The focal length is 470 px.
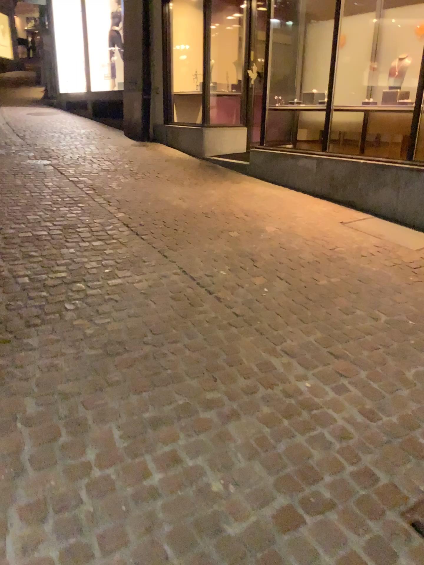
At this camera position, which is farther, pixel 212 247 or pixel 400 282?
pixel 212 247

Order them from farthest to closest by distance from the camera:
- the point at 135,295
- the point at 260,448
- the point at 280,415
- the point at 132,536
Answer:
the point at 135,295
the point at 280,415
the point at 260,448
the point at 132,536

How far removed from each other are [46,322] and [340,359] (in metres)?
1.51

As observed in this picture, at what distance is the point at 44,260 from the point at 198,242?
119cm

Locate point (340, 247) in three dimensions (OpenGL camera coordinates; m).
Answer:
(1.06, 0.24, -3.85)

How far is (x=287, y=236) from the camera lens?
4.03 metres

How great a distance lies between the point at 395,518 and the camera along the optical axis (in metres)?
1.52

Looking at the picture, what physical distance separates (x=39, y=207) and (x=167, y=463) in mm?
3266

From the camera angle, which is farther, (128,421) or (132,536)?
(128,421)

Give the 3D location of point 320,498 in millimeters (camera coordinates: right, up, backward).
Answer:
(362, -740, -1555)

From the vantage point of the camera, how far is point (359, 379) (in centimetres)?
218

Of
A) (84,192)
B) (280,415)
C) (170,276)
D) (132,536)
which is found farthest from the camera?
(84,192)

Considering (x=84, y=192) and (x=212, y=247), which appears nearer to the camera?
(x=212, y=247)

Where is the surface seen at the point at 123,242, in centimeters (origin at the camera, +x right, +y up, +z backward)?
(-68, 26, -363)

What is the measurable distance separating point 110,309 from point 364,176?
3.42 metres

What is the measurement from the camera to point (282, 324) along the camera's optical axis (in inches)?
104

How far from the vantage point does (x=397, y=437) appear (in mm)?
1859

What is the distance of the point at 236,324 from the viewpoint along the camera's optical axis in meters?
2.60

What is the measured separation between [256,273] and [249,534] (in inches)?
79.8

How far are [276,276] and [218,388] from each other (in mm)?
1345

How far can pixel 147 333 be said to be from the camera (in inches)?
95.7

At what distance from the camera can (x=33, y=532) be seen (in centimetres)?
136

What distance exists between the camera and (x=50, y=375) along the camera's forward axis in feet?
6.70
